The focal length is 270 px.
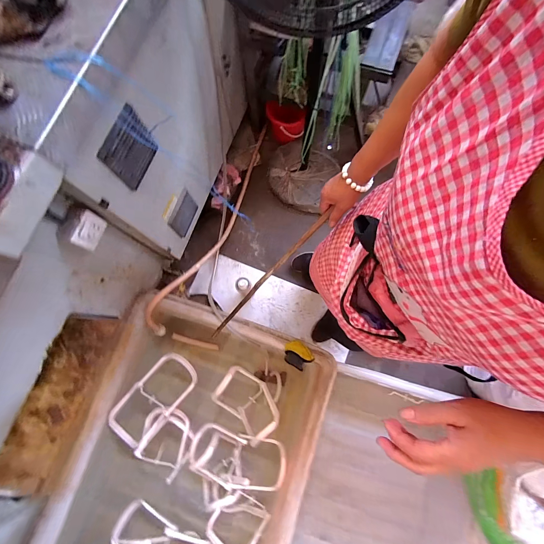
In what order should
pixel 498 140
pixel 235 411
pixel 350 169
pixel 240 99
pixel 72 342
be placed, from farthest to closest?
pixel 240 99 > pixel 235 411 > pixel 72 342 > pixel 350 169 > pixel 498 140

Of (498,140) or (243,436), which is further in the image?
(243,436)

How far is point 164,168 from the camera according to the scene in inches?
33.60

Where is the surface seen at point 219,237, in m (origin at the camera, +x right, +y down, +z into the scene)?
(-0.255, -0.167, 1.315)

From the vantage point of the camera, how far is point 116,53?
578 mm

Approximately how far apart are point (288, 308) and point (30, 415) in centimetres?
97.4

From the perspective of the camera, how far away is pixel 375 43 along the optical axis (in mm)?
994

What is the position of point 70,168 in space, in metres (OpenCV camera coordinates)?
(-0.414, -0.212, 0.549)

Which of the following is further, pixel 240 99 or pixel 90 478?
pixel 240 99

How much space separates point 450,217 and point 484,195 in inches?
1.20

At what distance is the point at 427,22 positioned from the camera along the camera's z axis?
5.551 ft

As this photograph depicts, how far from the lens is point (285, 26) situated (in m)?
0.64

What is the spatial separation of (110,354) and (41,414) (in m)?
0.25

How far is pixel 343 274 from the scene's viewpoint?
1.427ft

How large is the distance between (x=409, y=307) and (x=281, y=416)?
3.023 feet

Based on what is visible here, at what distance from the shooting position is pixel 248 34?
3.286 feet

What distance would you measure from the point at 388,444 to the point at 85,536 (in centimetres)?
117.7

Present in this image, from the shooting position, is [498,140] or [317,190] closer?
[498,140]

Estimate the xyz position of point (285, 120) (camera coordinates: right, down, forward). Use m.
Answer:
(0.064, -0.724, 1.279)

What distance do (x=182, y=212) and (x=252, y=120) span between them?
689 millimetres

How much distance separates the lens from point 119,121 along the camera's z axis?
0.58m

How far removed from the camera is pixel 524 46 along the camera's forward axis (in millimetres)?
143

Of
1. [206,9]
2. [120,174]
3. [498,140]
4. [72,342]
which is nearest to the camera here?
[498,140]
